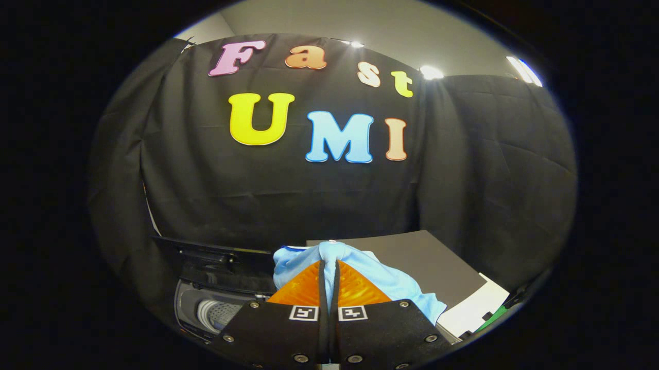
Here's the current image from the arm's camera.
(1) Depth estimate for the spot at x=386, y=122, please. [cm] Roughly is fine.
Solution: 87 centimeters
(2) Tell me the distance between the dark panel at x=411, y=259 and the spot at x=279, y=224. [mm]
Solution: 670 millimeters
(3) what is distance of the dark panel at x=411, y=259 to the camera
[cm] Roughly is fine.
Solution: 34 centimeters
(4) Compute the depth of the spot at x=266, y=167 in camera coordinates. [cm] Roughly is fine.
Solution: 73 centimeters
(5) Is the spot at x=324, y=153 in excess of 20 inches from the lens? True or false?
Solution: true
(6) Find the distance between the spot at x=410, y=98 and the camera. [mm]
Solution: 888 millimeters
